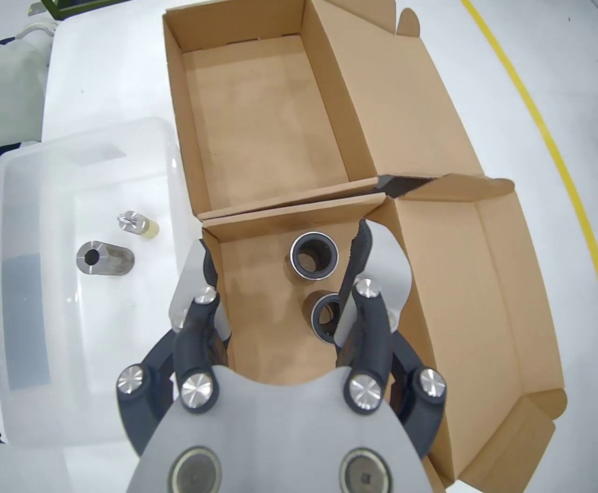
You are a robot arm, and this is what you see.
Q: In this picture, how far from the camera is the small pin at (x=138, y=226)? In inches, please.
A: approx. 10.3 inches
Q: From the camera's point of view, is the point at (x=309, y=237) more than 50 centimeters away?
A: no
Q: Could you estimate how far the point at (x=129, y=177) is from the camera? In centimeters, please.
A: approx. 30.8 centimeters
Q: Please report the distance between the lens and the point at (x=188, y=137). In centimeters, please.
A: approx. 29.0 centimeters
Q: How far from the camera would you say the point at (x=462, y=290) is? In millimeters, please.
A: approx. 274 millimeters
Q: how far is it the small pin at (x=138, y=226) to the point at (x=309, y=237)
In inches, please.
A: approx. 7.8 inches
